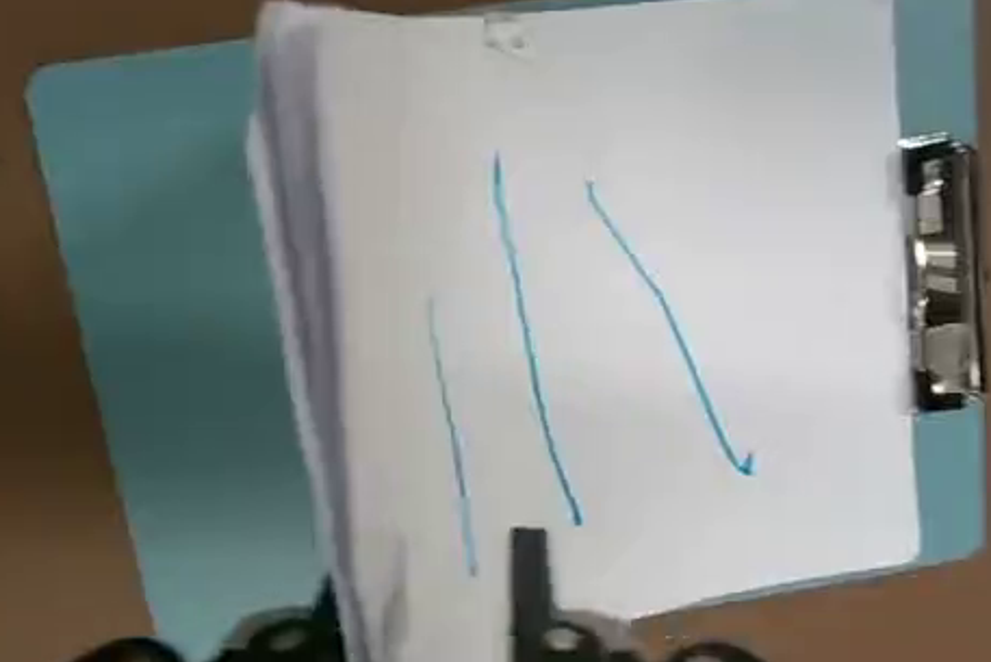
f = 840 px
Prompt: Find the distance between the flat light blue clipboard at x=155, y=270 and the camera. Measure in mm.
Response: That's 274 millimeters.

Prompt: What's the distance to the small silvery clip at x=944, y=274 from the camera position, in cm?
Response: Depth: 29.8 centimeters.

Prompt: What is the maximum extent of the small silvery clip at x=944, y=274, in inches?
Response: 3.9 inches end to end.

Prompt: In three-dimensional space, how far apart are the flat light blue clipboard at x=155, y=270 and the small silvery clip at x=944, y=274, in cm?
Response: 27.2 centimeters

